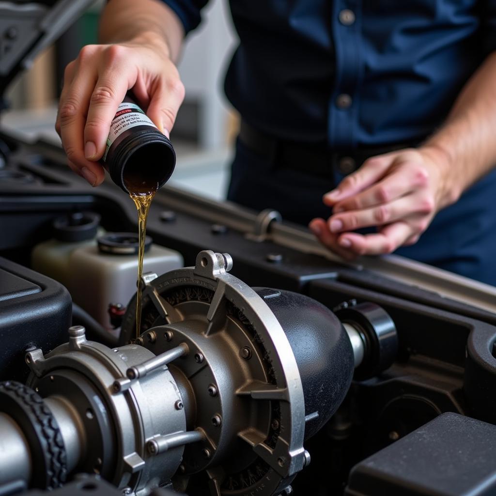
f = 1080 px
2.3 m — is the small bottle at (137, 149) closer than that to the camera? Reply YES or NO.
YES
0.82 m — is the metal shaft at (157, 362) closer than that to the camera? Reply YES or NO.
NO
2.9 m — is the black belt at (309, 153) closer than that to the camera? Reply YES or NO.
YES
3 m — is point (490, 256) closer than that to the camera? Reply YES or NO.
YES
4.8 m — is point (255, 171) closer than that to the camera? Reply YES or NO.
YES
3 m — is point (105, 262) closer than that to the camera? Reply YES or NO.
YES
